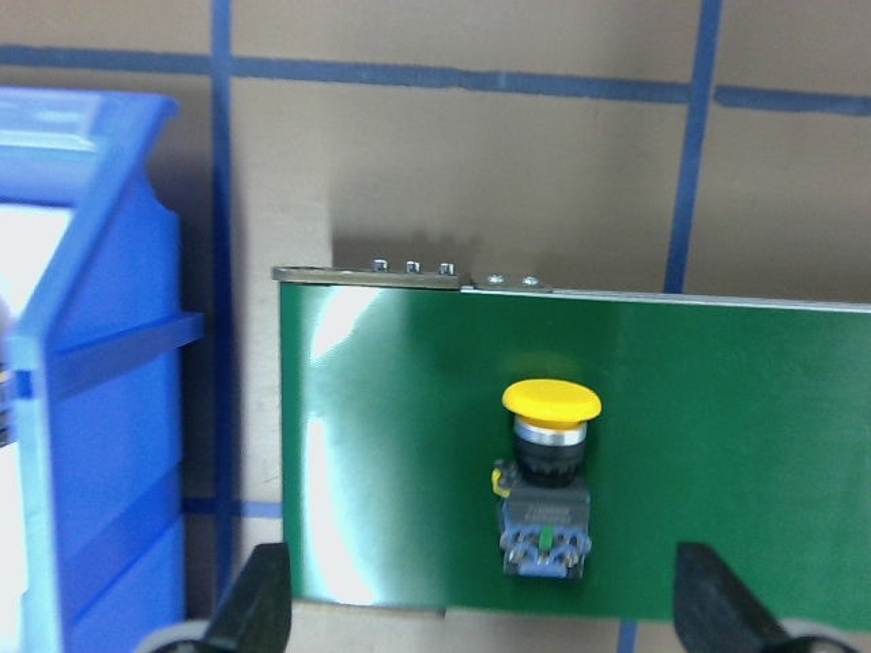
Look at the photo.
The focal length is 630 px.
Question: Compared with the right side of the image, does the left side show more or less of the blue bin at <95, 339>?
Answer: more

Question: Would turning the camera right reduce the error in centring the blue bin at <95, 339>?
Answer: no

